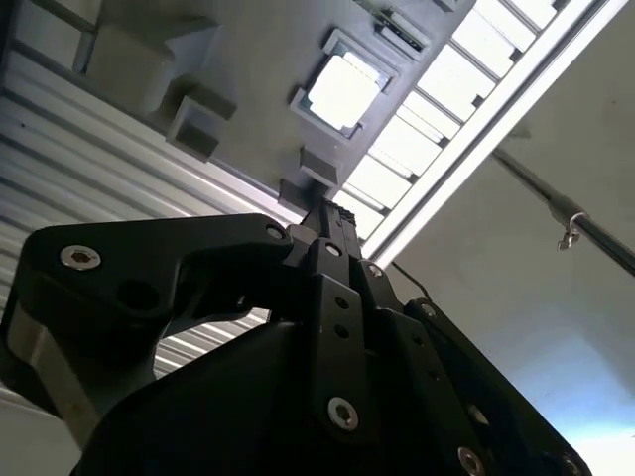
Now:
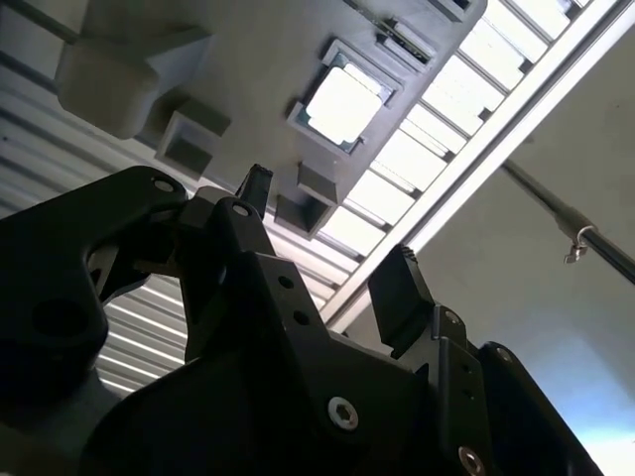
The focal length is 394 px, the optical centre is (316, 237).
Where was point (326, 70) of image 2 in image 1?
[327, 58]
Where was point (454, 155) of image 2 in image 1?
[449, 140]
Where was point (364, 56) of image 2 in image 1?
[363, 44]
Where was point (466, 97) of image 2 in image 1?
[459, 85]
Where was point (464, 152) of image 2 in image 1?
[458, 138]
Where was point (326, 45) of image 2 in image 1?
[327, 34]
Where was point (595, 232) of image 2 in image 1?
[588, 219]
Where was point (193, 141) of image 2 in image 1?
[201, 127]
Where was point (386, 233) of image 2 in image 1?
[384, 217]
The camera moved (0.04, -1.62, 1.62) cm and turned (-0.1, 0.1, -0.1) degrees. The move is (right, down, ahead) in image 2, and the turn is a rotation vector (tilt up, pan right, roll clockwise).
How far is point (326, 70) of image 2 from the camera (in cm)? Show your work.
Same point in image 1: (327, 58)
Lens distortion: small
Without the rotation = (327, 58) rotated by (0.1, -0.1, 0.1) degrees = (327, 57)
Shift in y = 57 - 70 = -13 px
Pixels from centre = 57 - 237 = -180 px
Depth = (focal length * move down - pixels from centre * move ahead) / shift = (394 * (-1.62) - (-180) * 1.62) / (-13) = (-638.28 - (-291.6)) / (-13) = -346.68 / (-13) = 26.7 cm
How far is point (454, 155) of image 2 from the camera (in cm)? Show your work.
Same point in image 1: (449, 140)
Lens distortion: small
Without the rotation = (449, 140) rotated by (0.1, -0.1, 0.1) degrees = (448, 140)
Shift in y = 140 - 155 = -15 px
Pixels from centre = 140 - 237 = -97 px
Depth = (focal length * move down - pixels from centre * move ahead) / shift = (394 * (-1.62) - (-97) * 1.62) / (-15) = (-638.28 - (-157.14)) / (-15) = -481.14 / (-15) = 32.1 cm
